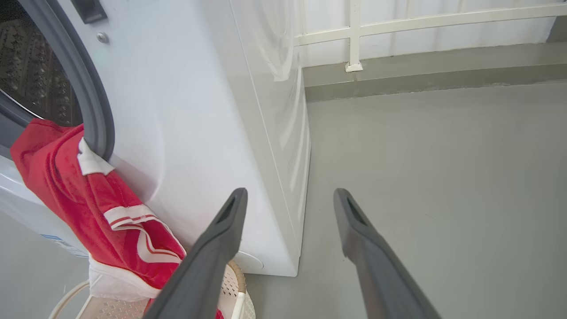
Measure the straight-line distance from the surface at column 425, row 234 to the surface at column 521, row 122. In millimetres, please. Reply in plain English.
I get 533 mm.
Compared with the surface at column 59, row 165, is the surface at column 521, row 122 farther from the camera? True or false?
true
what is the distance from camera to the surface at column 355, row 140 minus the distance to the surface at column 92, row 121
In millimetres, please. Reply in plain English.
by 482 mm
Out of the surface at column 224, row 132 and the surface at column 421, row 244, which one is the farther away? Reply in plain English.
The surface at column 421, row 244.
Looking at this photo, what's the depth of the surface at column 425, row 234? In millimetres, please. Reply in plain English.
Around 445 mm.
